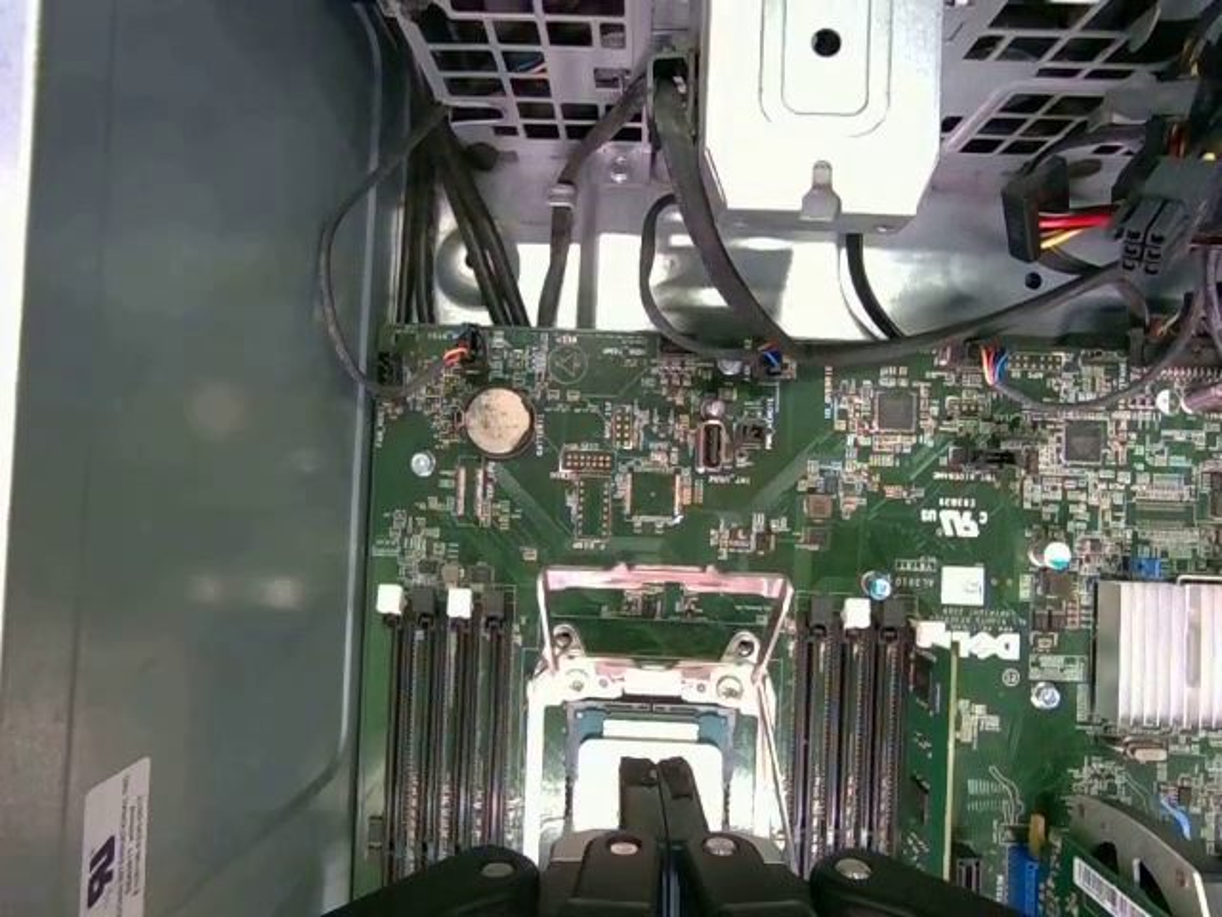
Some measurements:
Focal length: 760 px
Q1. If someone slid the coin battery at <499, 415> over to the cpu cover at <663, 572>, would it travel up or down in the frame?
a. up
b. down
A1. b

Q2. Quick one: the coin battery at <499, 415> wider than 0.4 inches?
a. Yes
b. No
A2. a

